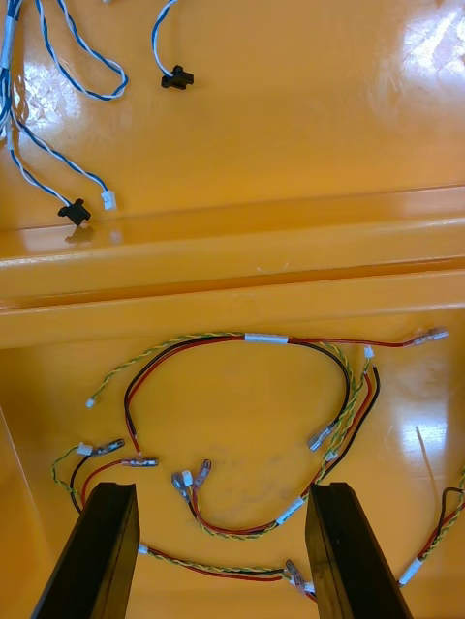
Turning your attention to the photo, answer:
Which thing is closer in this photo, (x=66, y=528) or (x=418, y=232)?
(x=418, y=232)

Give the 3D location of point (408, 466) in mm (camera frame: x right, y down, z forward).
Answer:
(115, 99, 237)

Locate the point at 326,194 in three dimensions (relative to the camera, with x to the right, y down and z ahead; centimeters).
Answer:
(5.0, -5.5, 18.4)

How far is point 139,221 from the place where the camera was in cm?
18.1

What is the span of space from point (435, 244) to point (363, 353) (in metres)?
0.096

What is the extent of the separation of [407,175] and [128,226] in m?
0.134

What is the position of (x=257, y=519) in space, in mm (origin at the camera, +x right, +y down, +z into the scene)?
(22, 141, 253)

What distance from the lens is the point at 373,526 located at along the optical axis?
0.254 meters

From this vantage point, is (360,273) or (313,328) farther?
(313,328)

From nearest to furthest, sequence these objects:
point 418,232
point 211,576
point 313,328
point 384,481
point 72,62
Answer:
point 418,232 → point 72,62 → point 313,328 → point 384,481 → point 211,576

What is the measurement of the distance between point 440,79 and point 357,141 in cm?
4.2

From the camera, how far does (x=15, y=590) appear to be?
23.4 cm

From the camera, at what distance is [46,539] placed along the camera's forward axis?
10.34 inches

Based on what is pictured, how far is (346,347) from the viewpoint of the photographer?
0.691 feet

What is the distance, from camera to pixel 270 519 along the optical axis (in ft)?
0.829

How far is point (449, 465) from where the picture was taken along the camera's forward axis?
23.7 centimetres

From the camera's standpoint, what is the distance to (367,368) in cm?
21.5

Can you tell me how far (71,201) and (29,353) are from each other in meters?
0.090

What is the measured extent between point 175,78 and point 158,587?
0.324 metres

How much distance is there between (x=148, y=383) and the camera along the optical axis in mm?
220

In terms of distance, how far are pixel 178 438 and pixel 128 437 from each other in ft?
0.101

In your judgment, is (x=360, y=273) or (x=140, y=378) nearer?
(x=360, y=273)

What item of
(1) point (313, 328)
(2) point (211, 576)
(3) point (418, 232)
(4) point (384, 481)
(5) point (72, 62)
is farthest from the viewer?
(2) point (211, 576)
